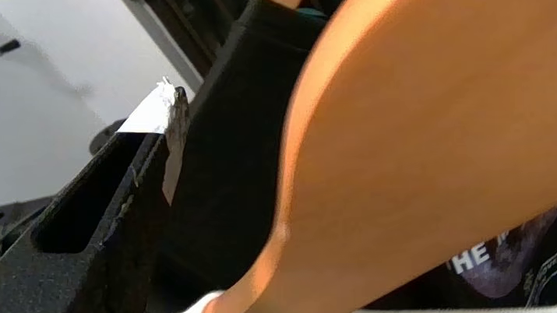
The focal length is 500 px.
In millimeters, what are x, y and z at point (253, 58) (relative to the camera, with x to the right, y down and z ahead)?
(-12, -51, 262)

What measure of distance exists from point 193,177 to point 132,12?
1282 mm

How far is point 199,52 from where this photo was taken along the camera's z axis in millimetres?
1599

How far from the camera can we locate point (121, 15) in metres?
1.451

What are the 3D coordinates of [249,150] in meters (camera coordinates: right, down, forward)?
(-0.015, -0.003, 0.286)

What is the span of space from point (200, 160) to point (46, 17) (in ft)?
4.482

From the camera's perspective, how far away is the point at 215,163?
11.28 inches

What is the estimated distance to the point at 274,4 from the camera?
0.252 m

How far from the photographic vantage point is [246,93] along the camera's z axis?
270mm

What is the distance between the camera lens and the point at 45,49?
1.510m

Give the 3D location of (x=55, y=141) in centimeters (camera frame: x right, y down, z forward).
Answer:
(-61.2, -4.4, 147.3)

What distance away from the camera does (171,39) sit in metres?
1.569

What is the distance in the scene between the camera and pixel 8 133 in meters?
1.344

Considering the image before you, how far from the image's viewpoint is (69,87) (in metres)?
1.580
